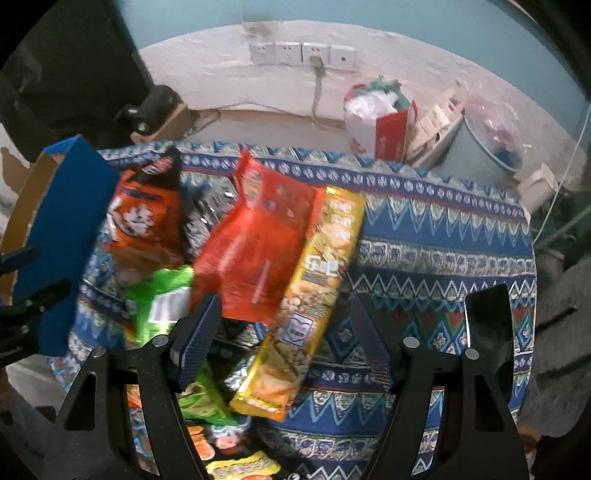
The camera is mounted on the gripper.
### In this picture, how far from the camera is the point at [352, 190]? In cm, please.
23.7 centimeters

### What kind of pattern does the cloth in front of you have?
geometric bands with zigzags and diamonds

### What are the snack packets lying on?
a patterned tablecloth

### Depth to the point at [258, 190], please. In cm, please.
18.5 centimeters

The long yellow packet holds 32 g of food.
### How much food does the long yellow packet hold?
The long yellow packet holds 32 g of food.

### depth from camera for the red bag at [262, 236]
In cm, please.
18.4 centimeters

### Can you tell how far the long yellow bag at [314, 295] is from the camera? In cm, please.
17.1 centimeters

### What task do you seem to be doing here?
sorting or packing snack packets

